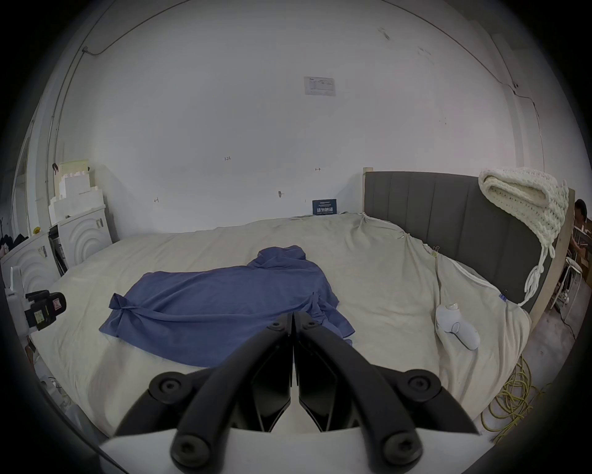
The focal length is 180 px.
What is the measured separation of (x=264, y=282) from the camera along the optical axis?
470mm

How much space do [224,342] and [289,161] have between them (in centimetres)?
109.7

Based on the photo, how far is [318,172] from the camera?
1153 mm

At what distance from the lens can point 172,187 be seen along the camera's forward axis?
41.71 inches

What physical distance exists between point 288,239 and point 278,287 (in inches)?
14.31

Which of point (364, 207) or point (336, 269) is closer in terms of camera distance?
point (336, 269)

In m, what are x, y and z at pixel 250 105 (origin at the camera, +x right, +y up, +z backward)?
(-0.310, 0.900, -0.948)

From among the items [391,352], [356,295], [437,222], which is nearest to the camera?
[391,352]

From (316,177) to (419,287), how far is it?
0.974m

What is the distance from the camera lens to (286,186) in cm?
116.2

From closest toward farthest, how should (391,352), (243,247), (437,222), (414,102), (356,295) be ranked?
(391,352) → (356,295) → (437,222) → (243,247) → (414,102)

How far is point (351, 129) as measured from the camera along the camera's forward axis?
1.068m

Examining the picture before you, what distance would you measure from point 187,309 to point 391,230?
822 mm

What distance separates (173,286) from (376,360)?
558 millimetres

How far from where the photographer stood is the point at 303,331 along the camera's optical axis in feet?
0.258

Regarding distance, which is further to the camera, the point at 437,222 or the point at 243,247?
the point at 243,247

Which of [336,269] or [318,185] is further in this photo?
[318,185]

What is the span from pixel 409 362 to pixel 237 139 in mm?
1331

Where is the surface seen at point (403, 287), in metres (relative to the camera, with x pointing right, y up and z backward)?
(0.282, -0.131, -0.396)

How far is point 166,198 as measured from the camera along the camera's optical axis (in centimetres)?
107.9

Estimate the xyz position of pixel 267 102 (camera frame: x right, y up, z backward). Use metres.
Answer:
(-0.199, 0.919, -0.954)

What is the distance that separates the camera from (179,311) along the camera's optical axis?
1.159 feet

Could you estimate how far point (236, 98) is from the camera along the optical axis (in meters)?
0.917
